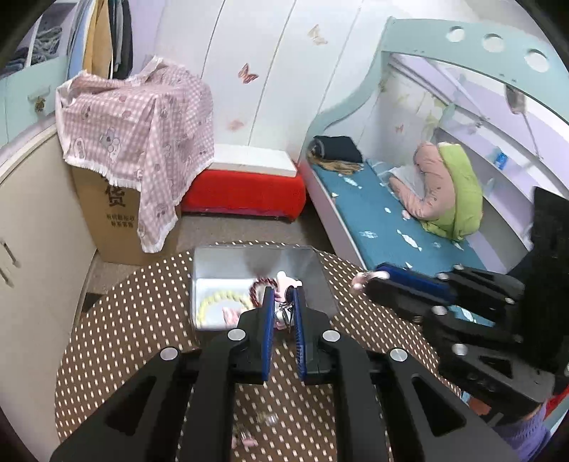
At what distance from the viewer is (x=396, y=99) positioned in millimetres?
1300

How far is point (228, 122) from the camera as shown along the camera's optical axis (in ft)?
4.232

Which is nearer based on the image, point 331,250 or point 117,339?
point 117,339

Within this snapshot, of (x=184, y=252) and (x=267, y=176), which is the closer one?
(x=184, y=252)

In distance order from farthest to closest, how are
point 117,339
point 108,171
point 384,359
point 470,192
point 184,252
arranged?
1. point 470,192
2. point 108,171
3. point 184,252
4. point 117,339
5. point 384,359

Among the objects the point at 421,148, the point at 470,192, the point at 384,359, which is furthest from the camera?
the point at 421,148

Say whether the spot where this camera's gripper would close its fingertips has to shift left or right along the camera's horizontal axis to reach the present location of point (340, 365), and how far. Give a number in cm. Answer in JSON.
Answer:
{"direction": "right", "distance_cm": 1.8}

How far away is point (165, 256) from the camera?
3.415 feet

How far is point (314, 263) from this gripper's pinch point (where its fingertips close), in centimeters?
14.2

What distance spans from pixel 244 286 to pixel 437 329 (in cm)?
23.5

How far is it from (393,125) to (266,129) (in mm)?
1027

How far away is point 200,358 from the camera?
63 millimetres

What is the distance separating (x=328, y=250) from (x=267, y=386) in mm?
1319

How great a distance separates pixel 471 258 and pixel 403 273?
1.631 meters

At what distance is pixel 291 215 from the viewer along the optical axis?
4.925ft

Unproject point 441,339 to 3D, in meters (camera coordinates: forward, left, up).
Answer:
(0.079, -0.077, -0.050)

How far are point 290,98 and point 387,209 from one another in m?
0.953

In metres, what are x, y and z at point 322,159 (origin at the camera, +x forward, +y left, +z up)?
(1.334, -0.234, 0.501)

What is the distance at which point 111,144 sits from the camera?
1.696 feet

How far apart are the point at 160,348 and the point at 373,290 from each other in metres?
0.223

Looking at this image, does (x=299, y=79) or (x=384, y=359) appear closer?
(x=384, y=359)

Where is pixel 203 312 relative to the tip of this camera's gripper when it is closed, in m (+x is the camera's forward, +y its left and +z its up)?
(0.107, 0.096, -0.053)

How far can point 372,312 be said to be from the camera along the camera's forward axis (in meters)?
0.305

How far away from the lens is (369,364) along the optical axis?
0.060 metres

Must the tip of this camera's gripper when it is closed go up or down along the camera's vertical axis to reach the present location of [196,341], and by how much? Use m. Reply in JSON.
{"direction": "down", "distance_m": 0.080}

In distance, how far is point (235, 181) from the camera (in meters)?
1.224

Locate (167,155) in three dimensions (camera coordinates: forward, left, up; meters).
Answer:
(0.660, 0.417, 0.292)
